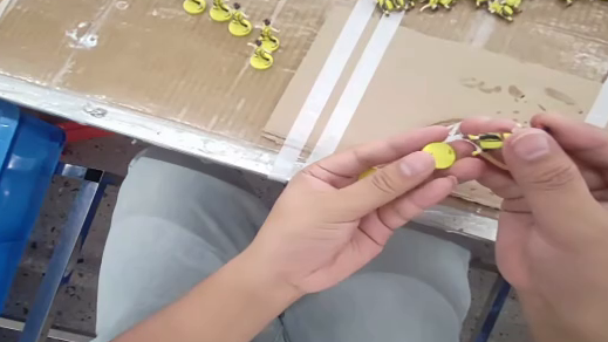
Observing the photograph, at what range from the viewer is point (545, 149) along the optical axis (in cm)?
15.7

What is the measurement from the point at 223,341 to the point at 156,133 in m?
0.202

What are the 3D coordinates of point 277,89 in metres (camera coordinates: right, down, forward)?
(-0.022, -0.084, 0.295)

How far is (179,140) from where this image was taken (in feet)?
0.921

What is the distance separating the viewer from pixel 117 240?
1.162 ft

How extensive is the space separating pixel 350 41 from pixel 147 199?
0.259 meters

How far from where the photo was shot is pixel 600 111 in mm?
307

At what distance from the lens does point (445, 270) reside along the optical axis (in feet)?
1.109

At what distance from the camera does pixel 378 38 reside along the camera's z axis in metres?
0.305

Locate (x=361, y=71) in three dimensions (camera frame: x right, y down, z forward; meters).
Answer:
(0.043, -0.100, 0.299)

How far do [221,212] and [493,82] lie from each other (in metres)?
0.271

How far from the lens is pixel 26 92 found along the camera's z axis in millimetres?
280

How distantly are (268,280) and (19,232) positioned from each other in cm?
44.8

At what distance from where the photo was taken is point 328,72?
295 mm

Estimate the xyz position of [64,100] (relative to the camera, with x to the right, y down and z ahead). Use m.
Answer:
(-0.192, -0.074, 0.281)

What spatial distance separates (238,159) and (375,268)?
0.181m

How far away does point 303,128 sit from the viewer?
286 millimetres
